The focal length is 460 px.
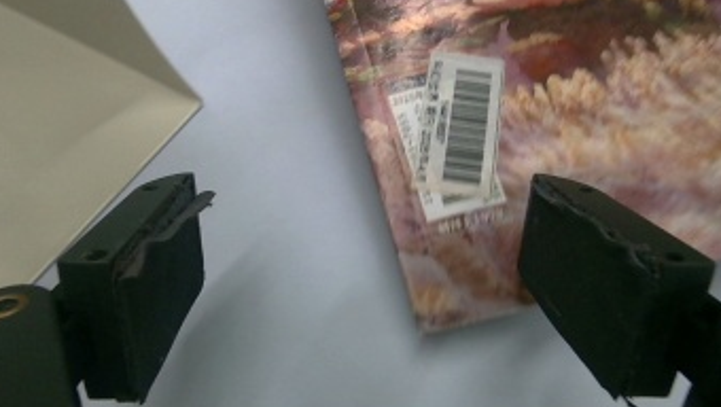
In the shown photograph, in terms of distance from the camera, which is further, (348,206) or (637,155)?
(348,206)

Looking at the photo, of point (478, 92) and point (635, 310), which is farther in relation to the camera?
point (478, 92)

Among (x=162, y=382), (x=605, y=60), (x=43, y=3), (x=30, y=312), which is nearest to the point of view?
(x=30, y=312)

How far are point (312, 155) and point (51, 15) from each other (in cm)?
10.1

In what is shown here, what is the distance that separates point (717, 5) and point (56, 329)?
168 millimetres

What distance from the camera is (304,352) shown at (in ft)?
0.352

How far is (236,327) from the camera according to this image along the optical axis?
0.109 meters

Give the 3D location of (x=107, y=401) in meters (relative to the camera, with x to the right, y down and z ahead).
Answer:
(-0.056, 0.044, 0.097)

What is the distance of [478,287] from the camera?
0.112 m

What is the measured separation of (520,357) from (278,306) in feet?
0.196

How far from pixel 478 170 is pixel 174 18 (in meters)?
0.127

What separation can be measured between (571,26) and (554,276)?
78 millimetres

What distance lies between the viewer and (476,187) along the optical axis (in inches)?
4.09

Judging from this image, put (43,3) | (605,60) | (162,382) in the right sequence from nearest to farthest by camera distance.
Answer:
(162,382)
(605,60)
(43,3)

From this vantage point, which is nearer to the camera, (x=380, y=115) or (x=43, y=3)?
(x=380, y=115)

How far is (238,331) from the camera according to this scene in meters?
0.109

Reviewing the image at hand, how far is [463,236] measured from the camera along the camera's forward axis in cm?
10.2

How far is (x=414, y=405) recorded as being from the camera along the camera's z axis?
0.341 ft

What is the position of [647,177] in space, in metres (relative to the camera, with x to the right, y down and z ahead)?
(0.064, -0.006, 0.106)

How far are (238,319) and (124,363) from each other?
45 mm

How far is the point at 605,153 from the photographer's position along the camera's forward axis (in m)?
0.107

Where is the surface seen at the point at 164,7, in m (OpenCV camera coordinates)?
(-0.073, -0.073, 0.167)

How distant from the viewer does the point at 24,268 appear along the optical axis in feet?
0.363
